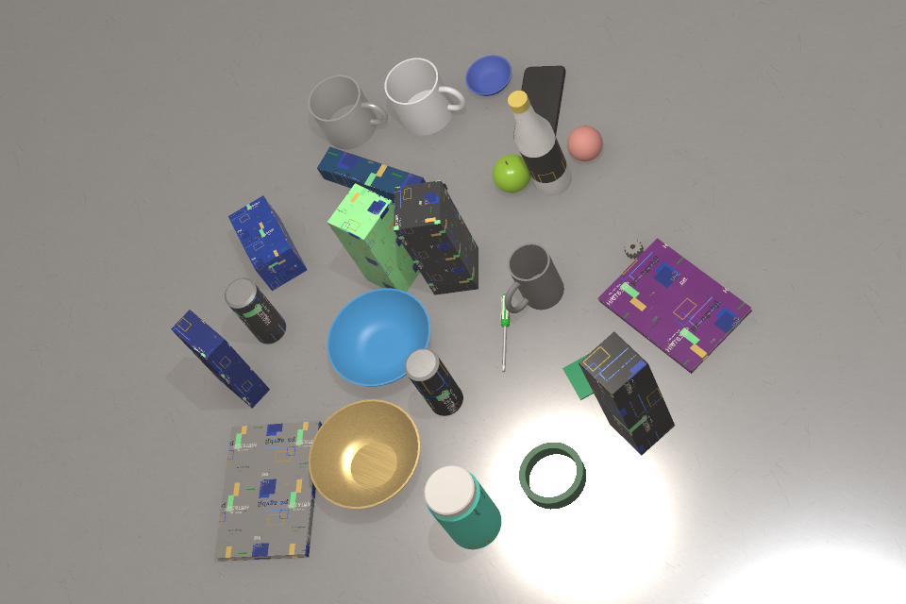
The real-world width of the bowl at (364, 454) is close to 17 centimeters.
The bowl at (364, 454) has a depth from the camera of 254 centimeters.
